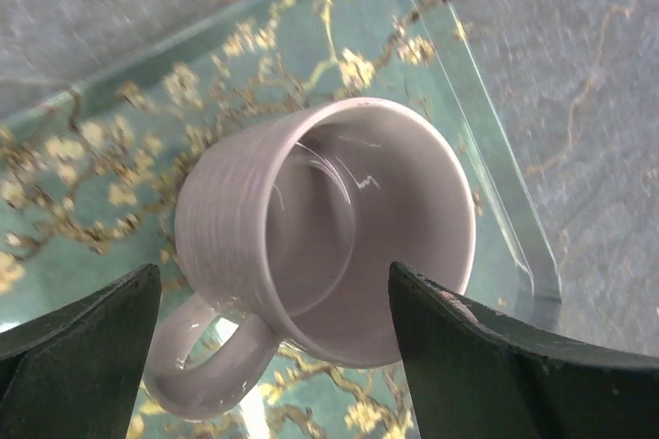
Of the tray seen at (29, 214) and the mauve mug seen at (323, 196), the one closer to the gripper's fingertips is the mauve mug.
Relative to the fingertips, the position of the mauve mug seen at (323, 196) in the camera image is higher.
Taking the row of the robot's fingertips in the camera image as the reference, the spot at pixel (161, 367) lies below it.
